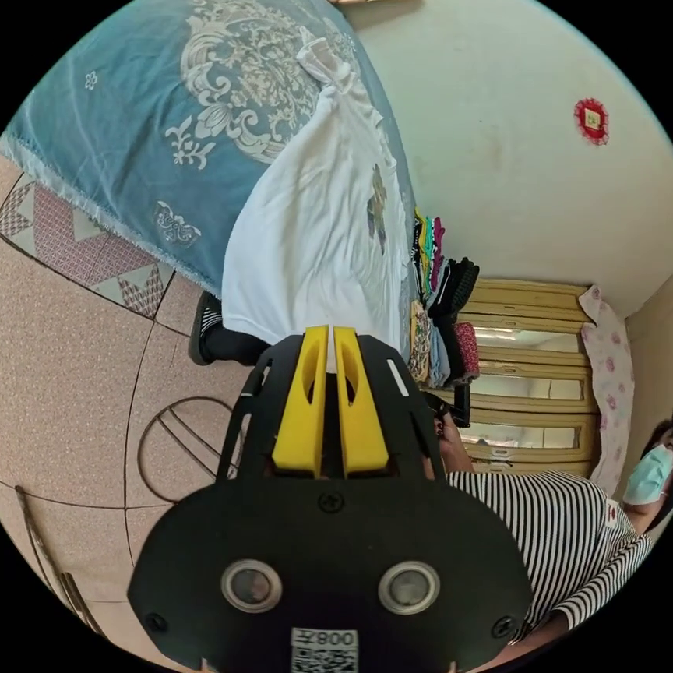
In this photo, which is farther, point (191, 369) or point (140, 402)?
point (191, 369)

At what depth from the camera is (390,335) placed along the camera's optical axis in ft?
2.23

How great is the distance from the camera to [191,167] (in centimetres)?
16.0

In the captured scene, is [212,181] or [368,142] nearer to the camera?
[212,181]

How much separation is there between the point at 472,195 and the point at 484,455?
1956 mm

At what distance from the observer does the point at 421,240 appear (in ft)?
3.74

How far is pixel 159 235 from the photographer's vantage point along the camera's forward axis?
277 mm

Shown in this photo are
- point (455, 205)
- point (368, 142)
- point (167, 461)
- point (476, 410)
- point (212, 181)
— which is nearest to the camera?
point (212, 181)

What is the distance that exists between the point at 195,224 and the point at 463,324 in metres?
1.67

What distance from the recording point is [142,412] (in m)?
0.51

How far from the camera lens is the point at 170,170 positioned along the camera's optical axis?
0.516ft

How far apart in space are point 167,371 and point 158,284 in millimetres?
287

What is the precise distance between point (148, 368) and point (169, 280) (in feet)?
0.96

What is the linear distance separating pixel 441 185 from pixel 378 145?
0.86 m

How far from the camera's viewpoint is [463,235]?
1.49 meters

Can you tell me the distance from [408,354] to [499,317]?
1.30 metres

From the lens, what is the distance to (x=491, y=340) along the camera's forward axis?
67.18 inches

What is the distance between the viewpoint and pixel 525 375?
1465 millimetres

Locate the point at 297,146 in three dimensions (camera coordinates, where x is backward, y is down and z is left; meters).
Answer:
(-0.213, -0.240, 0.047)

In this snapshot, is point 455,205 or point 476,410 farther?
point 476,410

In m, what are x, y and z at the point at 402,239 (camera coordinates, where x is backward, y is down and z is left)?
(-0.859, -0.413, -0.282)

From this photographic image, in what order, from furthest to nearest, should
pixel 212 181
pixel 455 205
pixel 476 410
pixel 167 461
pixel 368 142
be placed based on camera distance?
pixel 476 410, pixel 455 205, pixel 167 461, pixel 368 142, pixel 212 181

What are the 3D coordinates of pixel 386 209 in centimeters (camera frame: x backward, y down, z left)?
(-63.7, -41.6, -16.6)
